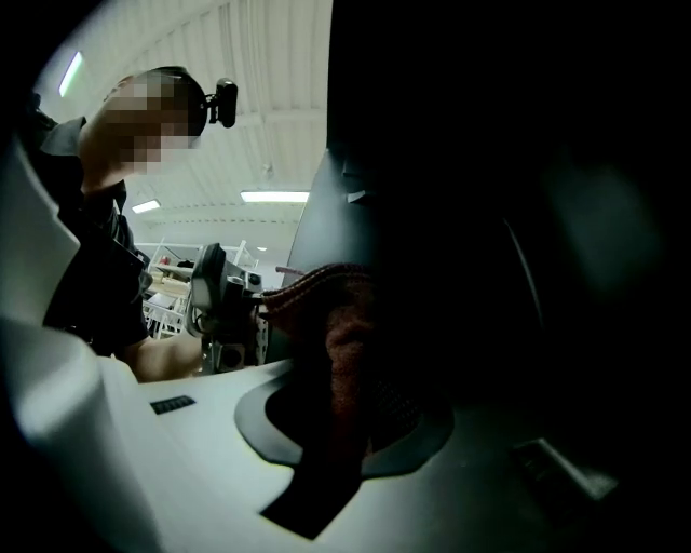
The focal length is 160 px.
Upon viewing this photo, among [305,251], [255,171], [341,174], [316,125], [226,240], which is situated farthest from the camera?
[226,240]

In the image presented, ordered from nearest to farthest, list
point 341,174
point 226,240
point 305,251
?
1. point 305,251
2. point 341,174
3. point 226,240

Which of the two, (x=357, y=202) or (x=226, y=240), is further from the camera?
(x=226, y=240)

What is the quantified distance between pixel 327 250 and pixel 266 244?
11.576ft

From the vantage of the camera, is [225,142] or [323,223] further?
[225,142]

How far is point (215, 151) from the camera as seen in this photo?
5.296 ft

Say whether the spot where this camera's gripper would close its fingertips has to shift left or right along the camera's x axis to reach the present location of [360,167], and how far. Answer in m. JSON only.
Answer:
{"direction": "right", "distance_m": 0.028}

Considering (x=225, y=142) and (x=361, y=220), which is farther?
(x=225, y=142)

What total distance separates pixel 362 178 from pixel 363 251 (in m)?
0.121

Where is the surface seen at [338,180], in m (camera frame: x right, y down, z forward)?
(-0.011, -0.129, 0.210)

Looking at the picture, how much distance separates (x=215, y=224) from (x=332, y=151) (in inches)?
153.33

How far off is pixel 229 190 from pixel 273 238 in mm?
1238

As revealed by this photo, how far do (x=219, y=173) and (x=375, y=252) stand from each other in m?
3.092

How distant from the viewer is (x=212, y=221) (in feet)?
9.288

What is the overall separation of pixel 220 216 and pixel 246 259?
1.359 m

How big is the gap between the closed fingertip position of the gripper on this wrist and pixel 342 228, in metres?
0.121

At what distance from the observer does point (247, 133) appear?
1.483 metres

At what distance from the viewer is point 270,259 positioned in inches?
134.99

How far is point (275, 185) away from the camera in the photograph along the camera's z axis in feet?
7.301

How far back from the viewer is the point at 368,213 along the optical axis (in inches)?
7.13

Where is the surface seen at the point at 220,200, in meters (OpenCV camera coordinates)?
(-2.293, -1.321, 2.394)

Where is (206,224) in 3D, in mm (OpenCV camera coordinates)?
(-3037, -1055, 2821)

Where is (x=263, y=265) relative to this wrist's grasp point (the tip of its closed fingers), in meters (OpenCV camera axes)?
(-1.872, -0.223, 3.370)

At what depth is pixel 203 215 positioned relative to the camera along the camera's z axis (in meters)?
2.693

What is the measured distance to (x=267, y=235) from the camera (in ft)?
10.210

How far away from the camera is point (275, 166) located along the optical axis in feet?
6.388
